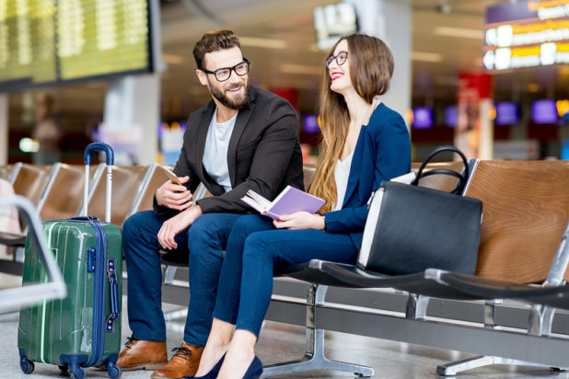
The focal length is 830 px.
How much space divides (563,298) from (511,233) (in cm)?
65

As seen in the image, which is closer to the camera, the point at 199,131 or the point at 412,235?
the point at 412,235

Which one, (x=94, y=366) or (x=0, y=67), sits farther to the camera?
(x=0, y=67)

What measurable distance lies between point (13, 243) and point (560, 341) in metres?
2.98

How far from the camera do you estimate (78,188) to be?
5013mm

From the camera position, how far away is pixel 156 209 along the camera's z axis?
3.00 meters

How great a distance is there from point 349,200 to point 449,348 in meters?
0.60

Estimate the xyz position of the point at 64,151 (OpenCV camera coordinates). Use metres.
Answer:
(-8.98, -1.56, 34.07)

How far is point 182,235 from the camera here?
9.71 feet

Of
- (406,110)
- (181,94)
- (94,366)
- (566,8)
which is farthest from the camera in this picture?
(181,94)

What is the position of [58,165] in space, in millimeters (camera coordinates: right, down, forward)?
(-1385, -149, 5105)

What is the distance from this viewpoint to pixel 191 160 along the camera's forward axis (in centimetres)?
314

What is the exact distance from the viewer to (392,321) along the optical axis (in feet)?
8.45

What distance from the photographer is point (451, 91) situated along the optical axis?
63.1 ft

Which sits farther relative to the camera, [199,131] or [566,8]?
[566,8]

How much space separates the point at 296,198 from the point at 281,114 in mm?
479

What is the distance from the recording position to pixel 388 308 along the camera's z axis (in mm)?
3227

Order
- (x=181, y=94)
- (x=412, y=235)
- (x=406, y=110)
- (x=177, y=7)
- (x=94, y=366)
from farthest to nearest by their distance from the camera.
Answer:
1. (x=181, y=94)
2. (x=177, y=7)
3. (x=406, y=110)
4. (x=94, y=366)
5. (x=412, y=235)

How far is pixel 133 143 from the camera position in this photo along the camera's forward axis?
889 centimetres

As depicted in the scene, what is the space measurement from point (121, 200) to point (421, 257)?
247cm

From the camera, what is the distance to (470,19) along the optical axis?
415 inches

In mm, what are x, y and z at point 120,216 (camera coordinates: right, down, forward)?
(-884, 146, 4477)

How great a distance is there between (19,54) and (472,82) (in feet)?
31.1
